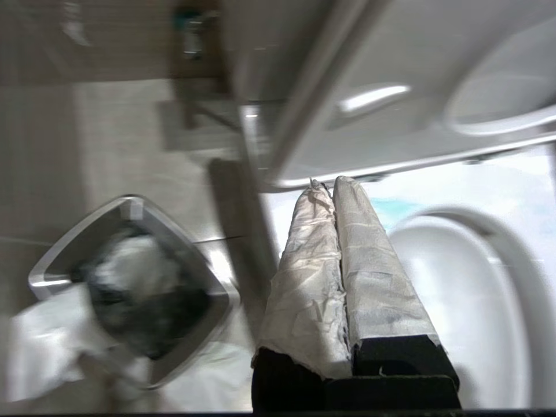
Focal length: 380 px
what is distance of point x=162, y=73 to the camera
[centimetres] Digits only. 82
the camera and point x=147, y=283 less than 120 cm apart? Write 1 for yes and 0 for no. 1
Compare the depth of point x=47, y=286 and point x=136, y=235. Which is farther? point x=136, y=235
